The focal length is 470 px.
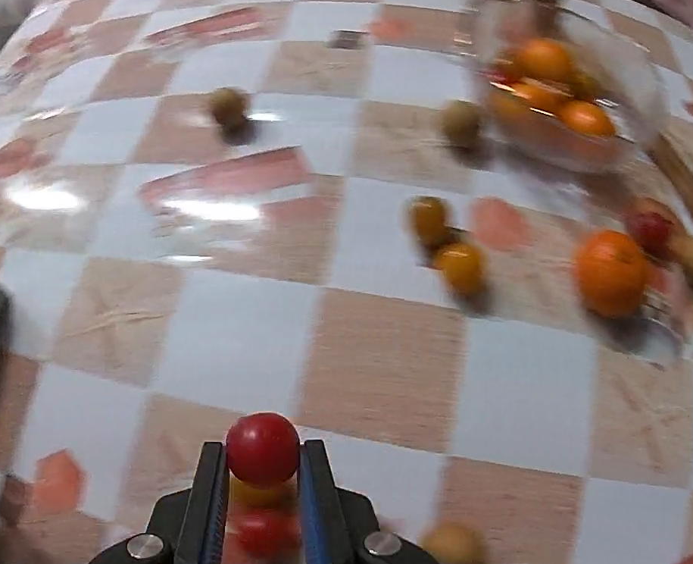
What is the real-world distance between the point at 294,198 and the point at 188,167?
6.8 cm

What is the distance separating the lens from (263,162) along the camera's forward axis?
0.247m

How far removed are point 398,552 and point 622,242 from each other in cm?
17.5

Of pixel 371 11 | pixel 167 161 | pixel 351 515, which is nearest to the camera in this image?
pixel 351 515

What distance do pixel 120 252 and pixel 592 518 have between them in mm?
263

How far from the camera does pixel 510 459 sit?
17.5 cm

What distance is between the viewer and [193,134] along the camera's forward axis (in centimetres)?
26.1

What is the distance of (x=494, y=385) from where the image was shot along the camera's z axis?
0.620ft

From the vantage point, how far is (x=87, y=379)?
19.4 cm

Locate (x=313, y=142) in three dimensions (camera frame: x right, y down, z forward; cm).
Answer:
(-1.6, -7.8, 25.2)

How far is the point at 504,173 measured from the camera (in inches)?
9.43

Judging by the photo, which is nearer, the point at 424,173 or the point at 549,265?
the point at 549,265

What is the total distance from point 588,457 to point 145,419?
0.646ft

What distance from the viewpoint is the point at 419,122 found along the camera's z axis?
0.844ft

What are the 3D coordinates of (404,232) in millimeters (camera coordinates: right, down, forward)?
(28, -24, 224)

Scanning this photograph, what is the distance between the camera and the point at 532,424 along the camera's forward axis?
181 millimetres

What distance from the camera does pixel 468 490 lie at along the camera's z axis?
0.170 m

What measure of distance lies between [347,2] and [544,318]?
10.93 inches

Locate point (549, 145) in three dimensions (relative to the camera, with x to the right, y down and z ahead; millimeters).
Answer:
(104, -70, 213)

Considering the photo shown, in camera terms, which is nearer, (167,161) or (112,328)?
(112,328)

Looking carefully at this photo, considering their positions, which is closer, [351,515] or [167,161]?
[351,515]

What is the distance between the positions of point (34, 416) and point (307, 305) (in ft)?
0.482

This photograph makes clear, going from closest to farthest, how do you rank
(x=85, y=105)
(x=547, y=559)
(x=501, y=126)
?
(x=547, y=559) → (x=501, y=126) → (x=85, y=105)
